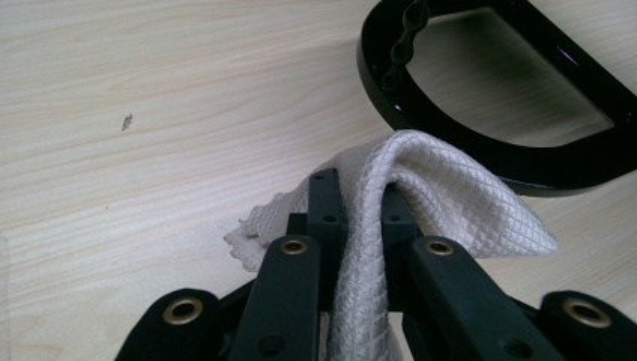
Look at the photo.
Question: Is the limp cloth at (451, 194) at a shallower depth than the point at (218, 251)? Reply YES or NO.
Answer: YES.

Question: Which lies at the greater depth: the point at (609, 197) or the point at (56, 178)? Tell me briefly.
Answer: The point at (609, 197) is the more distant one.

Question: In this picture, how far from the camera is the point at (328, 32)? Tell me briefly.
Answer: Its depth is about 32.3 cm.

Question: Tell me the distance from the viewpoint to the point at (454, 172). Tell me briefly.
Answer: That's 10.7 cm.

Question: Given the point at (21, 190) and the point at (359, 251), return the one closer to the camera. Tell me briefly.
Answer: The point at (359, 251) is nearer the lens.

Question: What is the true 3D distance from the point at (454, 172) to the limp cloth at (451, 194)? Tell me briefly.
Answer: Roughly 1.3 cm in a straight line.

